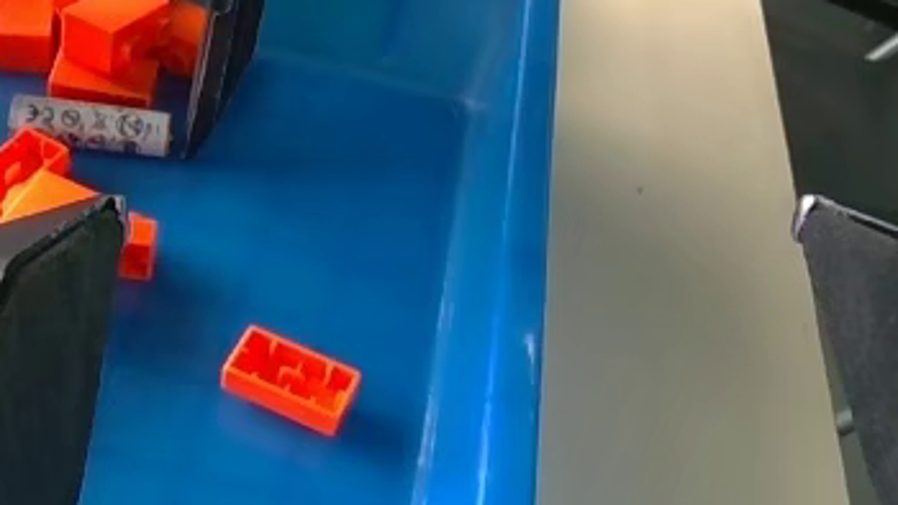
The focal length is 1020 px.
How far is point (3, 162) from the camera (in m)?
0.278
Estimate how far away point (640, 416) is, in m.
0.273
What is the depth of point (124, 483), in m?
0.230
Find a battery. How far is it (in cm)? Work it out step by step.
Pixel: (88, 121)
Edge pixels: (11, 115), (169, 135)
Apparent span = sqrt((169 - 11)^2 + (135 - 115)^2) = 159 px
Real span: about 4.5 cm
Depth = focal length * real span / apparent span = 1020 * 4.5 / 159 = 28.9 cm
